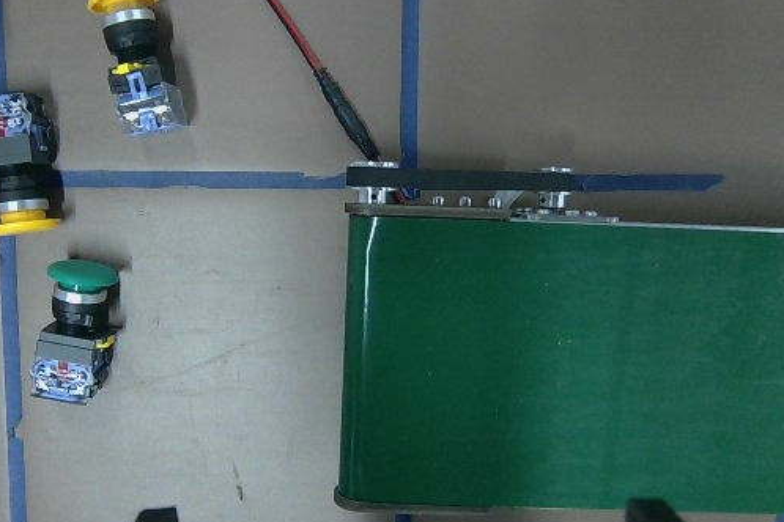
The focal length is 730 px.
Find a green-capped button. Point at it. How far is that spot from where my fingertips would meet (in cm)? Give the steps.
Where the fingertips would meet: pixel (396, 520), depth ≈ 16.0 cm
Green-capped button: pixel (77, 275), depth ≈ 40.8 cm
Forward = object depth - fingertip depth = 40.8 - 16.0 = 24.8 cm
Right of the fingertips ≈ -15.9 cm
Down from the fingertips ≈ -4.8 cm
Straight-line distance = √(forward² + right² + down²) = √(24.8² + (-15.9)² + (-4.8)²) = 29.8 cm
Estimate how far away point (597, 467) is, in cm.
37.7
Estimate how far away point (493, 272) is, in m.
0.366
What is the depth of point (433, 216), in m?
0.361
